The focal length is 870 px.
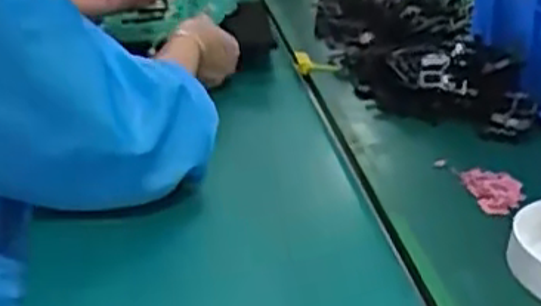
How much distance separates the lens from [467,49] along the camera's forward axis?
997 millimetres

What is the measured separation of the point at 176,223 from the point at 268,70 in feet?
1.020

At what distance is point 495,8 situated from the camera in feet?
3.359

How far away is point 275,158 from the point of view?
1192mm

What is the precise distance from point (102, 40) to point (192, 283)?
27.8 cm

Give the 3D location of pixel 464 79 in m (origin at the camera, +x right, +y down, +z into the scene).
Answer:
(0.216, -0.082, 0.956)

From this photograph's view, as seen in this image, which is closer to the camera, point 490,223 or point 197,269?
point 490,223

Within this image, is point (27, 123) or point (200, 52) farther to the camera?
point (200, 52)

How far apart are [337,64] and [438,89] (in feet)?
0.553

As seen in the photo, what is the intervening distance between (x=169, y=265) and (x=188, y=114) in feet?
0.560

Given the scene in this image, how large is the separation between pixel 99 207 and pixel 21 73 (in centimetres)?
14.8

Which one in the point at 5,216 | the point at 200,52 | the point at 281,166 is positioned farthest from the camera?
the point at 281,166

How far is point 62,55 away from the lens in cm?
65.6

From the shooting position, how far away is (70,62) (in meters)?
0.661

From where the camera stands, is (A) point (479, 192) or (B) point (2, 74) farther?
(A) point (479, 192)

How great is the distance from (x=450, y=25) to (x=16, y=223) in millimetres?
634

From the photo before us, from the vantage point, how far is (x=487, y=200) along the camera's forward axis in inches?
31.01

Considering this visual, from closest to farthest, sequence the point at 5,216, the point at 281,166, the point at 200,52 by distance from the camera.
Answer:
the point at 5,216
the point at 200,52
the point at 281,166

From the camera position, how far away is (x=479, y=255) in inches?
28.10

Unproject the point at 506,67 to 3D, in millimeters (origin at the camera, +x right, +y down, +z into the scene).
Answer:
(267, -97, 971)

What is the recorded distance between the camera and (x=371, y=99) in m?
0.990

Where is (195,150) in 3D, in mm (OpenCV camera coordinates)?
(-64, -3, 761)

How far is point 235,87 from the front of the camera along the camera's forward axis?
104.5cm
